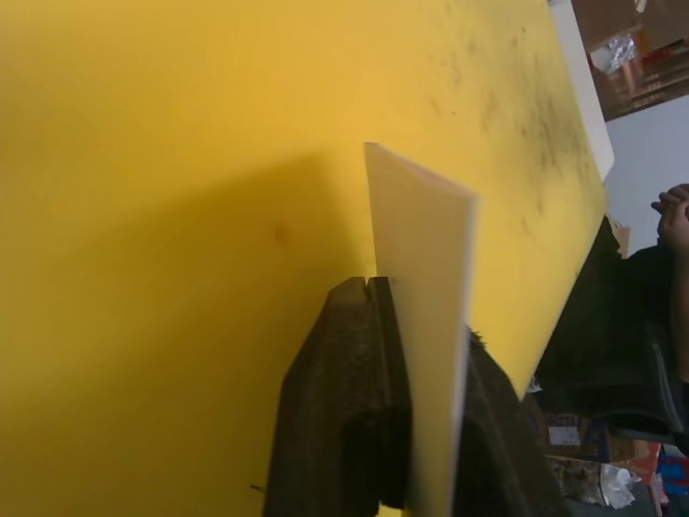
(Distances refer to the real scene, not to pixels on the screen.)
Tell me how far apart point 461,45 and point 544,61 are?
13.7 centimetres

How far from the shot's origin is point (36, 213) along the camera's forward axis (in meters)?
0.061

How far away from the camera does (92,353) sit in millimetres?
64

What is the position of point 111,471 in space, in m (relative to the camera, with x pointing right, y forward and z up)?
(-0.036, 0.064, -0.032)

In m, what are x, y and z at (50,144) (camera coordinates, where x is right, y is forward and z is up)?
(-0.045, 0.063, 0.017)

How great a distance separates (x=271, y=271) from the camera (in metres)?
0.089

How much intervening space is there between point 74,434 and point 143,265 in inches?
1.06

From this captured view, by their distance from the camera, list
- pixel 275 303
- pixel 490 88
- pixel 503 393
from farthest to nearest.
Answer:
pixel 490 88 > pixel 275 303 > pixel 503 393

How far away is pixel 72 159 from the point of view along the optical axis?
6.5 cm

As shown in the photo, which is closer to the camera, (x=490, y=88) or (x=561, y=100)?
(x=490, y=88)

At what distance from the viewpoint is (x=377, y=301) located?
0.085 meters

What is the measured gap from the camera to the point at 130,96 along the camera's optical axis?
7.3 cm

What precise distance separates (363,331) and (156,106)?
0.181 feet

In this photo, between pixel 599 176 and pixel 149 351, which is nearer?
pixel 149 351

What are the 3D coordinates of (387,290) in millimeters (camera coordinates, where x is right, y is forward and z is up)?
(9, 89, -6)

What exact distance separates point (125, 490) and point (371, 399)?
41 millimetres

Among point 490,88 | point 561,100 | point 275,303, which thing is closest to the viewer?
point 275,303

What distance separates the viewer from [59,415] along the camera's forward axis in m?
0.060

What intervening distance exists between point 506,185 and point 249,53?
146 mm

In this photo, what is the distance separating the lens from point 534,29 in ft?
0.918

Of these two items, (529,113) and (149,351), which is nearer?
(149,351)

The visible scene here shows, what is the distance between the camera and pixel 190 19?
3.32 inches

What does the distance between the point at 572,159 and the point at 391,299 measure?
0.280m
